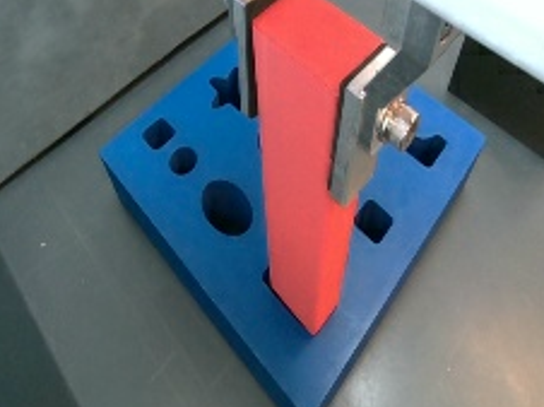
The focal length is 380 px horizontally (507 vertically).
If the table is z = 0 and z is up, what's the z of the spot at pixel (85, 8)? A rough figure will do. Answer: 6 cm.
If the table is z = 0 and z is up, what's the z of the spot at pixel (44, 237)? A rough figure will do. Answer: 0 cm.
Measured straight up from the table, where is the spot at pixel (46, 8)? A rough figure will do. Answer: 7 cm.
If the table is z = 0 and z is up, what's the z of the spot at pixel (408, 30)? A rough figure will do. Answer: 22 cm.
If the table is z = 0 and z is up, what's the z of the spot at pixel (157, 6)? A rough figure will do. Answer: 4 cm.
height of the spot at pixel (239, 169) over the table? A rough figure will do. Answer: 5 cm.
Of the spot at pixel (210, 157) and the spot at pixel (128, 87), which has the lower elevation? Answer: The spot at pixel (128, 87).
